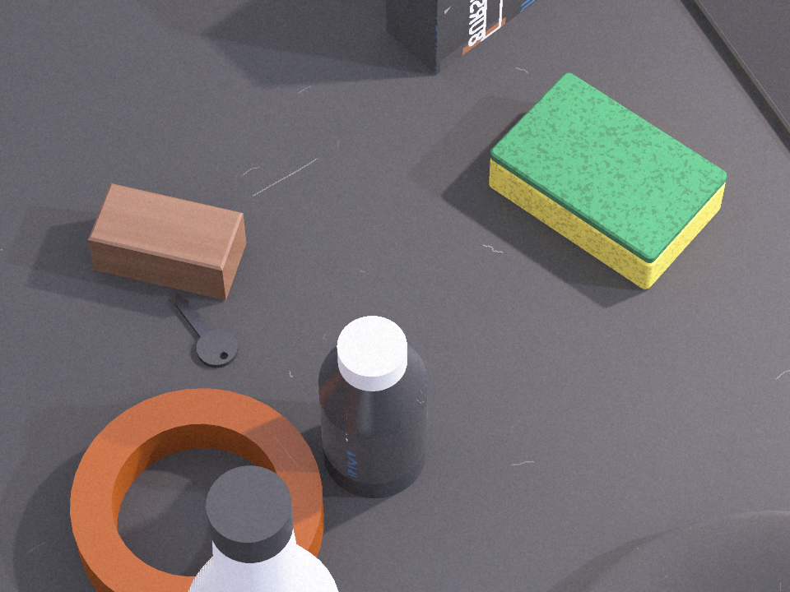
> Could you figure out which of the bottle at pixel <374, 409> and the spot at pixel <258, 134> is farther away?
The more distant is the spot at pixel <258, 134>.
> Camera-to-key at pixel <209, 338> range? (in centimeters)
Roughly 112.5 centimeters from the viewpoint.
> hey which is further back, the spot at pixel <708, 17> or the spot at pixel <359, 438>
That's the spot at pixel <708, 17>.
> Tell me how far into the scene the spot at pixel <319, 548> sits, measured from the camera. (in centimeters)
Looks like 107.1 centimeters.
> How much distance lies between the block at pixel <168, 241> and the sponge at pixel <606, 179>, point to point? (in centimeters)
Close to 21.2 centimeters.
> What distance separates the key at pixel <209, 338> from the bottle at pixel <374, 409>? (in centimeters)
Approximately 13.4 centimeters.
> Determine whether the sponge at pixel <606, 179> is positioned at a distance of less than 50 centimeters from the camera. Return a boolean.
False
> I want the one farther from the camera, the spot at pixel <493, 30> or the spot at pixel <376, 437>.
Probably the spot at pixel <493, 30>.
